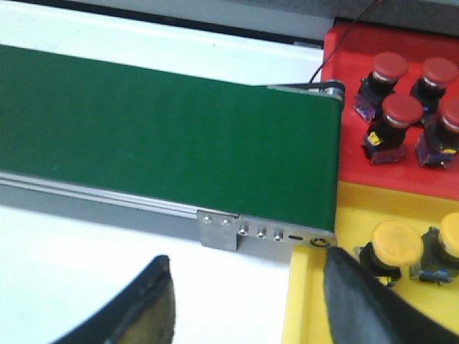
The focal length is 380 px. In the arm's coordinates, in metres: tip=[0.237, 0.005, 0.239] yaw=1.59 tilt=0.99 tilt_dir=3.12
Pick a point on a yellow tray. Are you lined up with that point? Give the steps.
Yellow tray: pixel (309, 325)
Spot straight below the gripper: below the picture
Error right in the picture: about 0.060 m
Error up in the picture: about 0.047 m
Picture right, in the arm's axes = (cos(yaw), sin(yaw)) = (cos(1.59), sin(1.59)) = (-0.019, 1.000)
Picture up, in the arm's axes = (-sin(yaw), cos(yaw)) = (-1.000, -0.019)
Move = error right * picture right + error up * picture up = 0.060 * (-0.019, 1.000) + 0.047 * (-1.000, -0.019) = (-0.048, 0.059) m
Target = tip + move = (0.237, 0.005) + (-0.048, 0.059) = (0.189, 0.064) m
Length of the move = sqrt((-0.048)^2 + 0.059^2) = 0.076 m
Lined up (within 0.02 m)? 0.076 >= 0.02, so no
